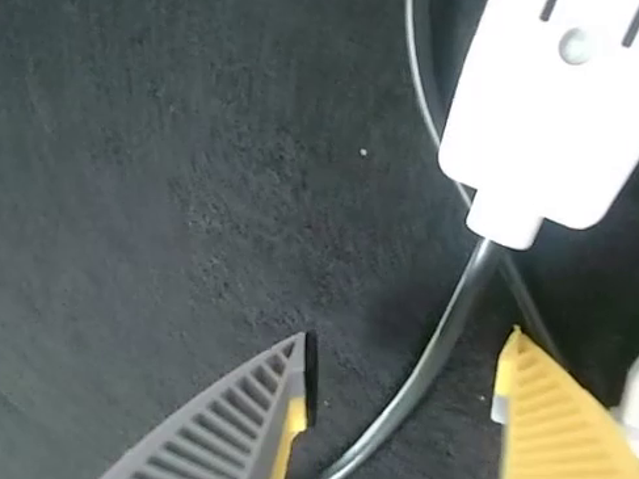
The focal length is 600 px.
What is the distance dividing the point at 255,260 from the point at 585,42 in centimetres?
8.8

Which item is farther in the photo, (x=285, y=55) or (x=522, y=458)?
(x=285, y=55)

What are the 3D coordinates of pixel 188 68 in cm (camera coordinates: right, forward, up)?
(-3.0, 14.1, 3.9)

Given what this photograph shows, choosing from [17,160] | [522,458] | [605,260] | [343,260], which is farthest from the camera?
[17,160]

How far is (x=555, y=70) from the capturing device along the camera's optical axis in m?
0.094

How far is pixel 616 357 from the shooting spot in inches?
4.74

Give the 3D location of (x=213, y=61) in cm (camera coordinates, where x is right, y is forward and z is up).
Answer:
(-2.4, 13.8, 4.0)

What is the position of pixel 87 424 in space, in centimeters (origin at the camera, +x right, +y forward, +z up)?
(-7.3, 18.9, -5.8)

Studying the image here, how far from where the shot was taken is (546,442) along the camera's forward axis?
91 millimetres

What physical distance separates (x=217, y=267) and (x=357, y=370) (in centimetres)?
4.4

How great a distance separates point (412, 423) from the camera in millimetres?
144

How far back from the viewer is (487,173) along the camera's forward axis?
102mm

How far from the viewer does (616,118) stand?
9.2 cm

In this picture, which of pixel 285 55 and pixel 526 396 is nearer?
pixel 526 396

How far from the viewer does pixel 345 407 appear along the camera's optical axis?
150 millimetres

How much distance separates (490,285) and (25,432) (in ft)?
0.538

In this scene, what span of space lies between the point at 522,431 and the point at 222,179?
0.291ft

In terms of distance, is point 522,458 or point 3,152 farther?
point 3,152

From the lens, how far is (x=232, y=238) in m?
0.149

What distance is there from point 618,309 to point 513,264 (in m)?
0.022

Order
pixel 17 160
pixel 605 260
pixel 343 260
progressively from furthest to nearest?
pixel 17 160 > pixel 343 260 > pixel 605 260

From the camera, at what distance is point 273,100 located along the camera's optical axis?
0.135 meters

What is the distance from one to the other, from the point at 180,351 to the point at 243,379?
2.36 inches
